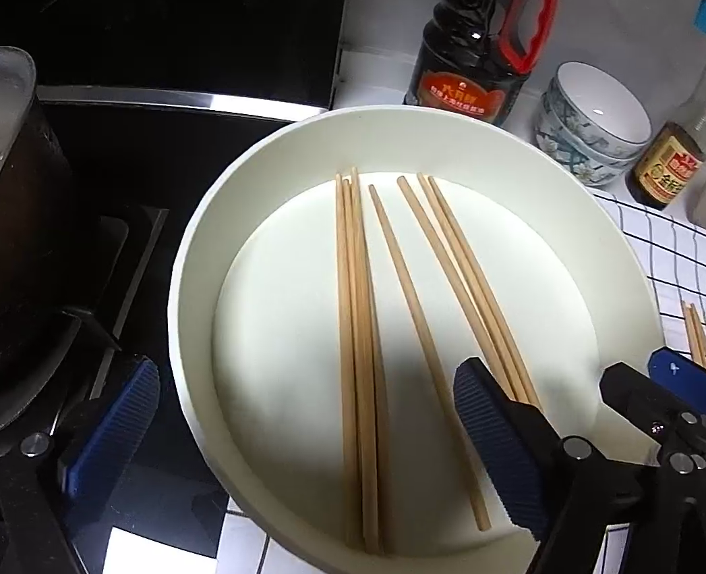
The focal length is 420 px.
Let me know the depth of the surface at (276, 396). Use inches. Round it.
8 in
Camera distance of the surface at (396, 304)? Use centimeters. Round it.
26 cm
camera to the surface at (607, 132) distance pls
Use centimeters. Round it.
30 cm
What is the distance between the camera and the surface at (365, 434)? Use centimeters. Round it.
21 cm
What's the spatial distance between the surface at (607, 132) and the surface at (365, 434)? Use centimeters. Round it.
31 cm
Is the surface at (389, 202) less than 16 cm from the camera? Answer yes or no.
no
